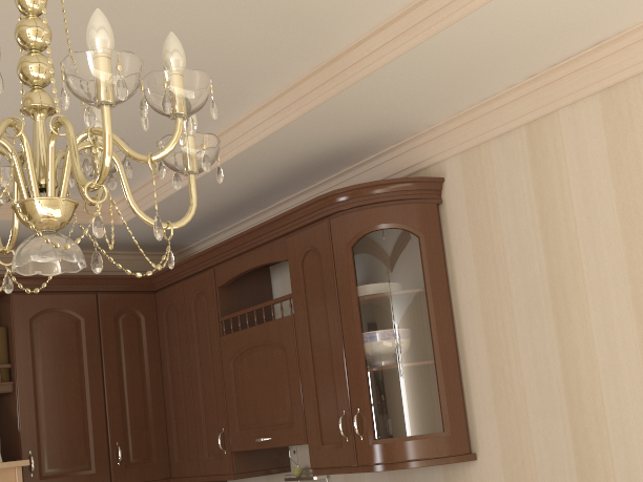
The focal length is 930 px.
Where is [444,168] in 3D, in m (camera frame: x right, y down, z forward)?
(0.45, -0.26, 3.41)

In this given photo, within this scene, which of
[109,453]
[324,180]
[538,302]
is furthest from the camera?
[109,453]

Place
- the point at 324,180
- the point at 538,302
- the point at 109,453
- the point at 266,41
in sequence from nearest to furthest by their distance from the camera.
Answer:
the point at 266,41, the point at 538,302, the point at 324,180, the point at 109,453

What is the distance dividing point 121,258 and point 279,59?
2.28 m

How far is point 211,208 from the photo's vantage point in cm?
423

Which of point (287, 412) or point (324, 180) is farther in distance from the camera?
point (324, 180)

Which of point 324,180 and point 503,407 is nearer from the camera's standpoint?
point 503,407

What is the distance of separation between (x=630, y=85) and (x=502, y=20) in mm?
481

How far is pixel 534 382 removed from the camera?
302 centimetres

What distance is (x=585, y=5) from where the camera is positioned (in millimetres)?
2536

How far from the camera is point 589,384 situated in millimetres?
2838

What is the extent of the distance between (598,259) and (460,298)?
0.62 metres

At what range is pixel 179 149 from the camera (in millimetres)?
1428

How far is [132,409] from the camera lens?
4467 millimetres

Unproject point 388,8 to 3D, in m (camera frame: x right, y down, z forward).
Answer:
(0.19, -0.65, 2.66)

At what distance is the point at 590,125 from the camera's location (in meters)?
2.87

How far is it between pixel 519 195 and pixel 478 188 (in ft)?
0.65

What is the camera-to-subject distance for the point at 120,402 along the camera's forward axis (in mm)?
4435

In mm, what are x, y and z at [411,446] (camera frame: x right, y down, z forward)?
(310, 711, 3180)

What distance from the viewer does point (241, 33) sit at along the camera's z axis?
2719mm

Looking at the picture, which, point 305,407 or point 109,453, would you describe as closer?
point 305,407

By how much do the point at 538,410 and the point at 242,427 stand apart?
1.44 meters

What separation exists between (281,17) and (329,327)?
1248 millimetres
